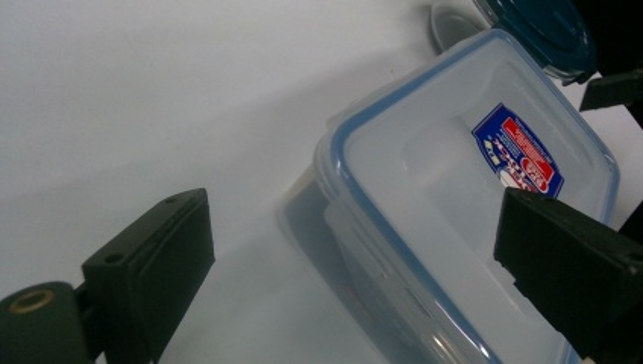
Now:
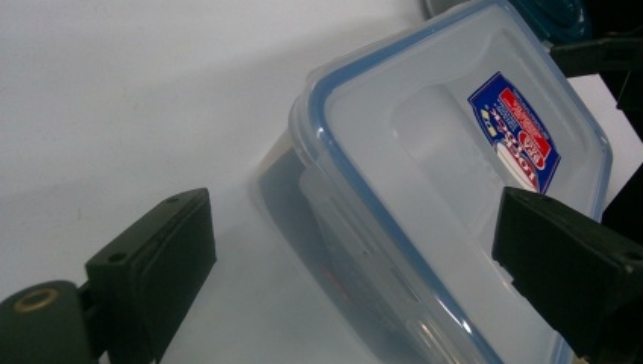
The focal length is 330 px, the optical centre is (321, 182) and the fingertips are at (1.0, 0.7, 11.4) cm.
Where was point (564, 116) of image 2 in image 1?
[568, 138]
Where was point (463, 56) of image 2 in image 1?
[467, 91]
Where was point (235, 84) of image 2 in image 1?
[262, 120]
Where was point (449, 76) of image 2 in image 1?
[455, 111]
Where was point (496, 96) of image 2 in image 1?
[499, 126]
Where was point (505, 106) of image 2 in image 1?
[508, 135]
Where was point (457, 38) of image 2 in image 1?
[461, 75]
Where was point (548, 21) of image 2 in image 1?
[549, 47]
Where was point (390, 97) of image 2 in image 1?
[402, 135]
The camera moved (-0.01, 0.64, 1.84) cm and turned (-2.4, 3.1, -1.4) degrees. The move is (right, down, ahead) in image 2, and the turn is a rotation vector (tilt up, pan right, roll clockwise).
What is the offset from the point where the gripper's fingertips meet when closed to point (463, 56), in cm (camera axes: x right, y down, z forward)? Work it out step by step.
Match in image 1: (467, 91)
Lens distortion: small
Without the rotation = (467, 91) rotated by (2.4, -3.1, 1.4) degrees = (450, 82)
Shift in y = 82 - 56 = 26 px
Pixels from centre = 82 - 182 = -100 px
Depth = (focal length * move down - pixels from centre * move ahead) / shift = (330 * 0.64 - (-100) * 1.84) / 26 = (211.2 - (-184)) / 26 = 395.2 / 26 = 15.2 cm
Right of the camera = (x - centre x) * depth / focal length = (463 - 321) * 15.2 / 330 = 6.5 cm
Down from the camera = (y - centre y) * depth / focal length = (56 - 182) * 15.2 / 330 = -5.8 cm
Offset = (right, down, depth) - fingertips = (6.5, -5.8, 15.2) - (1.0, 0.7, 11.4) = (5.5, -6.5, 3.8) cm
Between the fingers? no
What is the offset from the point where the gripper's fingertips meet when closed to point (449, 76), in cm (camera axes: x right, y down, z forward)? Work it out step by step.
Match in image 1: (455, 111)
Lens distortion: small
Without the rotation = (455, 111) rotated by (2.4, -3.1, 1.4) degrees = (438, 101)
Shift in y = 101 - 76 = 25 px
Pixels from centre = 101 - 182 = -81 px
Depth = (focal length * move down - pixels from centre * move ahead) / shift = (330 * 0.64 - (-81) * 1.84) / 25 = (211.2 - (-149.04)) / 25 = 360.24 / 25 = 14.4 cm
Right of the camera = (x - centre x) * depth / focal length = (449 - 321) * 14.4 / 330 = 5.6 cm
Down from the camera = (y - centre y) * depth / focal length = (76 - 182) * 14.4 / 330 = -4.6 cm
Offset = (right, down, depth) - fingertips = (5.6, -4.6, 14.4) - (1.0, 0.7, 11.4) = (4.6, -5.3, 3.0) cm
Between the fingers? no
